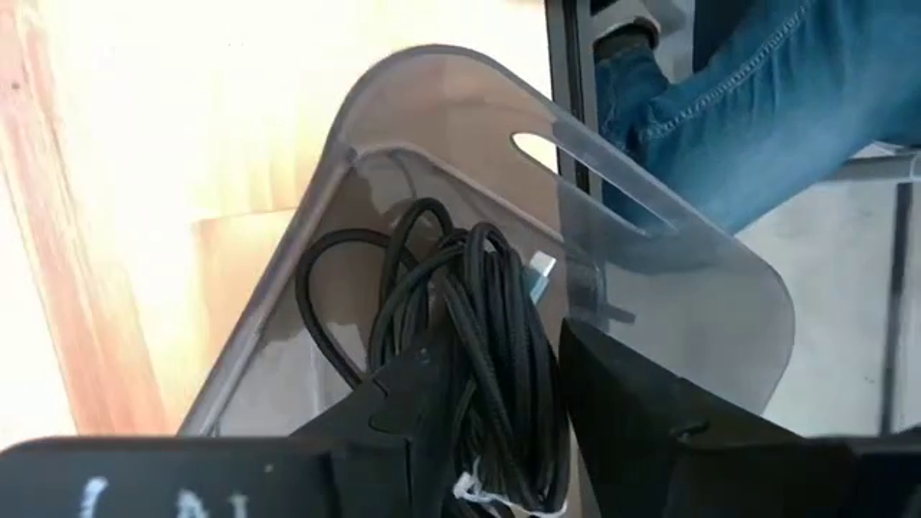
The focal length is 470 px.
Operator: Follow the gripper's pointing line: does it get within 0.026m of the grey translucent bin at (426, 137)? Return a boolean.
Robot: False
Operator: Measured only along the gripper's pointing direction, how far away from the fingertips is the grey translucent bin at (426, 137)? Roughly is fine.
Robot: Approx. 0.09m
